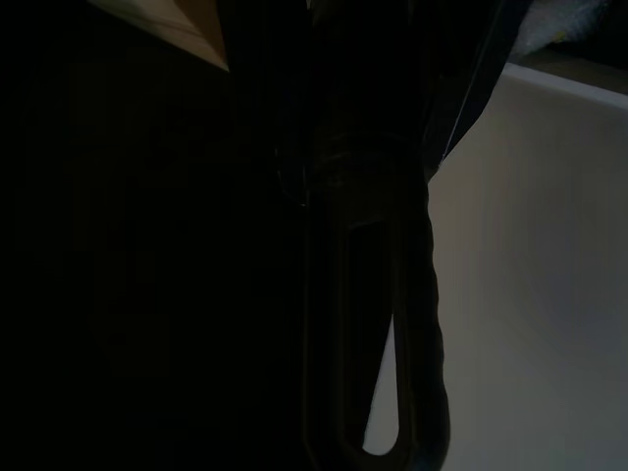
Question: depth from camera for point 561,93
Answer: about 55 cm

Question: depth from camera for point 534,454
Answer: about 32 cm

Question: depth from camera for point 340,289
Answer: about 6 cm

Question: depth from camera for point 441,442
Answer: about 6 cm

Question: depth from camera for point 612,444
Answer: about 33 cm

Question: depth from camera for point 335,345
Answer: about 6 cm

